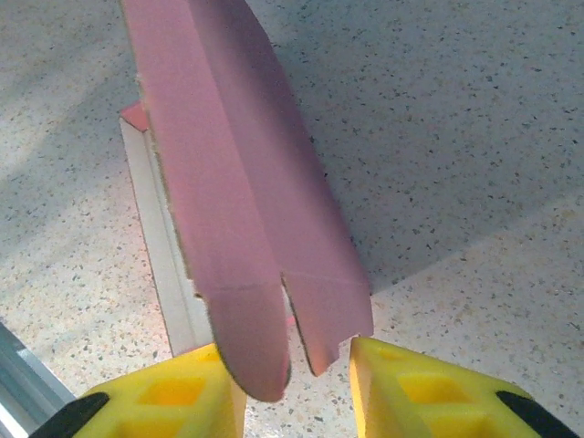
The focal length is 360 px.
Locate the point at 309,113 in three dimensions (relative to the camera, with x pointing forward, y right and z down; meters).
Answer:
(0.266, 0.012, -0.081)

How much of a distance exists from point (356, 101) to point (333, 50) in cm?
4.9

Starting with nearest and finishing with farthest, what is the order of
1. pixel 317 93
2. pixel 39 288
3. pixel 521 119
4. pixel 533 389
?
pixel 533 389, pixel 521 119, pixel 317 93, pixel 39 288

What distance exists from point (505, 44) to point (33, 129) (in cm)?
41.1

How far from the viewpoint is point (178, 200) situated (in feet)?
0.21

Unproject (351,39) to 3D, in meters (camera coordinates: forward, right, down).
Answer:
(0.269, 0.044, -0.139)

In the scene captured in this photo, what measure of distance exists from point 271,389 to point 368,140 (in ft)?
0.68

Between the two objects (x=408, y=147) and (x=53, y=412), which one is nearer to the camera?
(x=408, y=147)

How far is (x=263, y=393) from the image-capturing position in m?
0.07

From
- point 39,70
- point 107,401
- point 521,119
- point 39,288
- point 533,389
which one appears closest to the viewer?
point 107,401

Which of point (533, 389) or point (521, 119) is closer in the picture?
point (533, 389)

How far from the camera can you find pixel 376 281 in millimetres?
226

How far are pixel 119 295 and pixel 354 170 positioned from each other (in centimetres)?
20.2

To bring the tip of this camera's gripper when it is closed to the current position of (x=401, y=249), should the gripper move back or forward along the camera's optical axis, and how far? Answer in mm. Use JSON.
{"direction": "forward", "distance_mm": 133}

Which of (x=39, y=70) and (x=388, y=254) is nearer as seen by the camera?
(x=388, y=254)

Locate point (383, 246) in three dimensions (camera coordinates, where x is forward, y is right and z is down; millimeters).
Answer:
(229, 58, 15)

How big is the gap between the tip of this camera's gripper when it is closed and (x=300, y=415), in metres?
0.15

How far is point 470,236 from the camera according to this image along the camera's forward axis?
0.22 meters

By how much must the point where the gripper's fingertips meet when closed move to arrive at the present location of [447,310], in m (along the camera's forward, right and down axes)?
(0.118, 0.090, 0.018)

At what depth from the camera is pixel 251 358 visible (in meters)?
0.07

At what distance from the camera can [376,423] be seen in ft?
0.22

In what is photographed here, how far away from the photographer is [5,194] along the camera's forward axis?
0.34m

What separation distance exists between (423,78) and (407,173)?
7.1cm

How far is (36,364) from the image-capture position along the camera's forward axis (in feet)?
0.94

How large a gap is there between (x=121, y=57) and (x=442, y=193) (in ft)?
1.01

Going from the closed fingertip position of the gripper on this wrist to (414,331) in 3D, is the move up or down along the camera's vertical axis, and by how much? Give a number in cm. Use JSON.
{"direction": "down", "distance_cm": 3.1}

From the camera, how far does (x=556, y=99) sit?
0.22 meters
